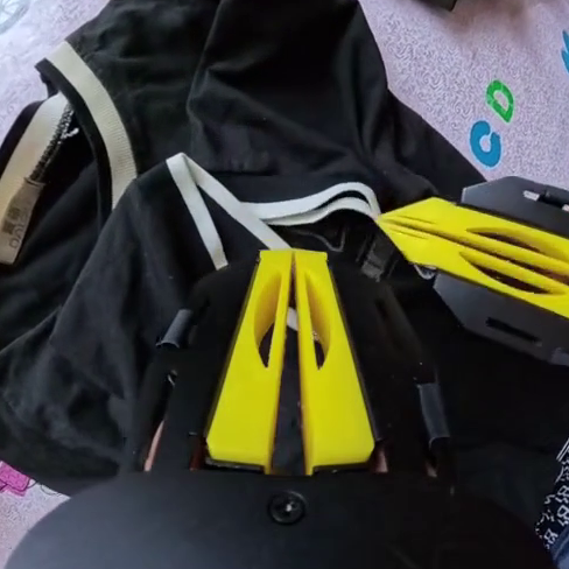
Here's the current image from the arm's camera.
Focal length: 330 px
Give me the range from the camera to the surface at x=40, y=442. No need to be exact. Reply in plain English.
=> From the viewpoint of this photo, the surface at x=40, y=442 is 169 mm away.
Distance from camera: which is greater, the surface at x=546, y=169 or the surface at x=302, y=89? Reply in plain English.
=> In terms of distance to the camera, between the surface at x=546, y=169 and the surface at x=302, y=89 the larger belongs to the surface at x=546, y=169.
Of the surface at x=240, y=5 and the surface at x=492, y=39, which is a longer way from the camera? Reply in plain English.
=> Between the surface at x=240, y=5 and the surface at x=492, y=39, the object deeper in the scene is the surface at x=492, y=39.
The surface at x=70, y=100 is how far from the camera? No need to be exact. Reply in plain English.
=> From the lens, the surface at x=70, y=100 is about 153 mm away.
